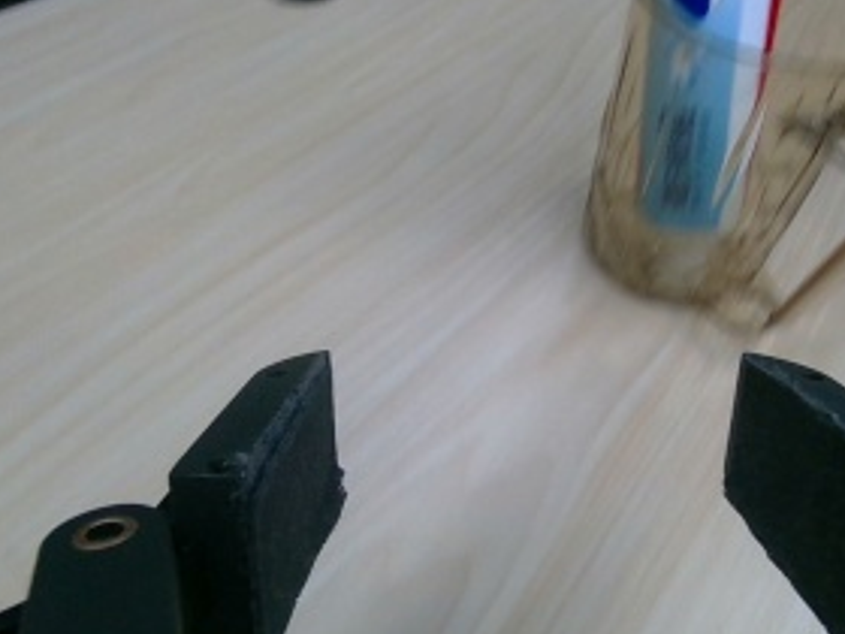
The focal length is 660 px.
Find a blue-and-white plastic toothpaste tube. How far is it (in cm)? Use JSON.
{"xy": [701, 76], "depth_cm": 19.0}
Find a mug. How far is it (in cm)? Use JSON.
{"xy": [746, 113], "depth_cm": 19.1}
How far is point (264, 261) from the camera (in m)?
0.248
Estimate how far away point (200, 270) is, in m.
0.243
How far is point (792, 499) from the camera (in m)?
0.086
